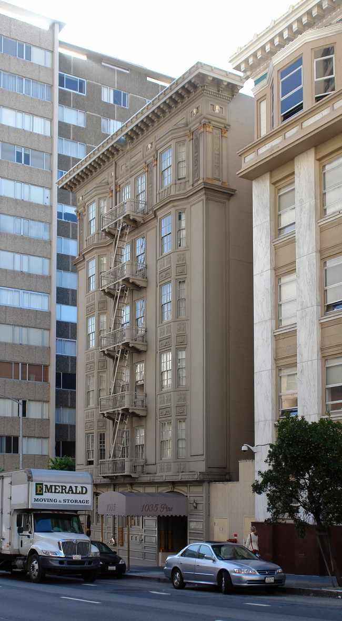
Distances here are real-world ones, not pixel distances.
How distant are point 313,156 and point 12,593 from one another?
1838 cm

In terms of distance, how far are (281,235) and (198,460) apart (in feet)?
35.5

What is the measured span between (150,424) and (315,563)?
43.7 feet

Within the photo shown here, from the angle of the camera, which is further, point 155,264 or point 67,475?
point 155,264

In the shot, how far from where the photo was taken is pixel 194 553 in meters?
21.7

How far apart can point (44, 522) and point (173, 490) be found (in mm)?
11542

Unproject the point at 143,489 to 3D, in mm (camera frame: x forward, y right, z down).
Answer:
(36625, -1340, 8861)

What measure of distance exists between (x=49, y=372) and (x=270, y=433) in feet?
112

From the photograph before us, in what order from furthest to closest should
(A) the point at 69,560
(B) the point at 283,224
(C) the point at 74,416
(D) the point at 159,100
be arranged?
(C) the point at 74,416, (D) the point at 159,100, (B) the point at 283,224, (A) the point at 69,560

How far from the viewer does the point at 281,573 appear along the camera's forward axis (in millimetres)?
20438

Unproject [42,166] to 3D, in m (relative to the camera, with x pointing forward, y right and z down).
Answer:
(62.19, -10.76, -12.13)

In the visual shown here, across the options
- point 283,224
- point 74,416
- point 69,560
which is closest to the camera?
point 69,560

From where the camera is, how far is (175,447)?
34.4 m

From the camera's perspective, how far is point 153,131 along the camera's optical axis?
3922cm

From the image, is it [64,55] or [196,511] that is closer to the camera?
[196,511]

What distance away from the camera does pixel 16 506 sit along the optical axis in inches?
941

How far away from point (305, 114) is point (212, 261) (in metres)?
9.03

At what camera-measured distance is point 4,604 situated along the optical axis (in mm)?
16406

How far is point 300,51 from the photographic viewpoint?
28.7 meters

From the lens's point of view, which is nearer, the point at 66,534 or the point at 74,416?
the point at 66,534

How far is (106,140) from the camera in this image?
42656 millimetres

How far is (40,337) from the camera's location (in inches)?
2346

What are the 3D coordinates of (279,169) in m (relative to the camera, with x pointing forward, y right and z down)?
(29.92, 4.37, -5.69)
